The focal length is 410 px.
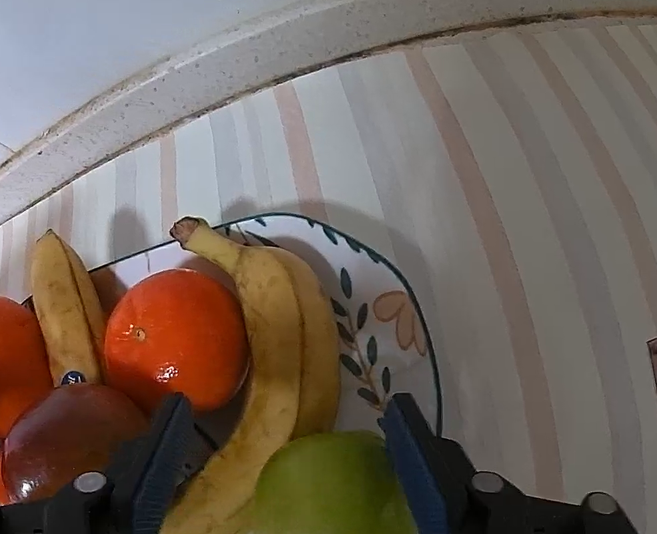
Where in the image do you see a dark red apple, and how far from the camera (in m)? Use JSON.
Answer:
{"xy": [69, 443], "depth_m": 0.102}

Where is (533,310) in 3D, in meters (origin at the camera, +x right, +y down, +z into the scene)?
(0.093, 0.018, 0.169)

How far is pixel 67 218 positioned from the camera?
25.7cm

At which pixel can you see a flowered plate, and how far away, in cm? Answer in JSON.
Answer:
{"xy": [395, 310], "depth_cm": 15.9}

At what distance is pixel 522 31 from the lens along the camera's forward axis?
0.711ft

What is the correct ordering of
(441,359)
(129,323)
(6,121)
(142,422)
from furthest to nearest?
(6,121)
(441,359)
(129,323)
(142,422)

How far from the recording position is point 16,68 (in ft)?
0.576

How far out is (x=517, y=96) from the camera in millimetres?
203

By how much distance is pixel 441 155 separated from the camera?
0.203m

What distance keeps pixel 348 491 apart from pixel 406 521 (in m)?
0.020

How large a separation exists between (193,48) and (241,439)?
0.708 ft

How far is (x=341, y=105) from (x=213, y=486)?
0.673 feet

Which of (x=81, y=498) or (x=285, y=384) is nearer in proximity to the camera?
(x=81, y=498)

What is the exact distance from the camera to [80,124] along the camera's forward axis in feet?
0.743

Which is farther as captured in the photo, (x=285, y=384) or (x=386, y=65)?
(x=386, y=65)

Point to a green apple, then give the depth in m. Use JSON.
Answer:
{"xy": [332, 517], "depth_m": 0.095}

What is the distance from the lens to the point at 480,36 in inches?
8.73

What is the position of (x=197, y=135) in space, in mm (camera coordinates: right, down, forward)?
(-82, -86, 246)

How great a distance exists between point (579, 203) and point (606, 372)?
0.269 ft

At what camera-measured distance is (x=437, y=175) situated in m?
0.200
